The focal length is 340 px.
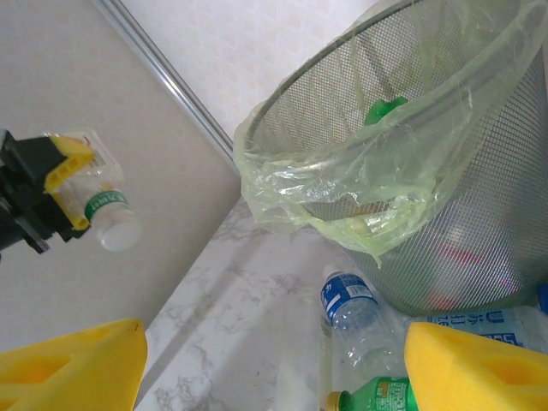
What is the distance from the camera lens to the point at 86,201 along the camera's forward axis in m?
0.329

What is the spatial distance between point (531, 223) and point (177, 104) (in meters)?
0.841

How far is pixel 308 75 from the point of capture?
1.344 ft

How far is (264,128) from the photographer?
37.6 cm

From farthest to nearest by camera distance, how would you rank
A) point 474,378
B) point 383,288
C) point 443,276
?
point 383,288, point 443,276, point 474,378

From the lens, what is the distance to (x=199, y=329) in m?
0.637

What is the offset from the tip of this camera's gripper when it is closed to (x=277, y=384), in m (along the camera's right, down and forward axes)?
(0.005, 0.203, 0.362)

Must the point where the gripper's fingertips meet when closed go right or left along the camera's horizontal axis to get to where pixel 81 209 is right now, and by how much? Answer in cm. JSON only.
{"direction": "left", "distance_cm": 19.1}

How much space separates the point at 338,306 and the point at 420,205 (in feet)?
0.727

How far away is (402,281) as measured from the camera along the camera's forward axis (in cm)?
32.6

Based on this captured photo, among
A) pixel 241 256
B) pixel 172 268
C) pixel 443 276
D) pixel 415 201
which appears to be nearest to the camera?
pixel 415 201

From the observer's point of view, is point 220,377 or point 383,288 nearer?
point 383,288

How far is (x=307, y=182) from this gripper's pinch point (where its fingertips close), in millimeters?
145

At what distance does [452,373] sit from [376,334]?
32.9 centimetres

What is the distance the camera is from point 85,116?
0.745 metres

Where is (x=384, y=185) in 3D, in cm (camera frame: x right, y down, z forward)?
(6.9, -1.4, 21.1)

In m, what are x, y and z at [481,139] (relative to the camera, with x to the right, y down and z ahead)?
(0.131, -0.044, 0.211)

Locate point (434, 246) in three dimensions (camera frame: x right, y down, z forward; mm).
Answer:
(130, 31, 271)

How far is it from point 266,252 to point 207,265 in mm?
176

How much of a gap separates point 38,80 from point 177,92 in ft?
1.014

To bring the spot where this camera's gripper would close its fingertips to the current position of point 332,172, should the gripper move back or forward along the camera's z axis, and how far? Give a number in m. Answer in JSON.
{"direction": "forward", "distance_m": 0.122}

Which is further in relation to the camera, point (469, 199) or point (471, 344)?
point (469, 199)

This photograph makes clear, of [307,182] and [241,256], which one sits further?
[241,256]

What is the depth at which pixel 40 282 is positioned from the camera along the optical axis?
26.34 inches

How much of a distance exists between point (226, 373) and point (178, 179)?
1.762 ft

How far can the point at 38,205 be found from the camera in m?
0.324

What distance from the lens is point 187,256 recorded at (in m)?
0.904
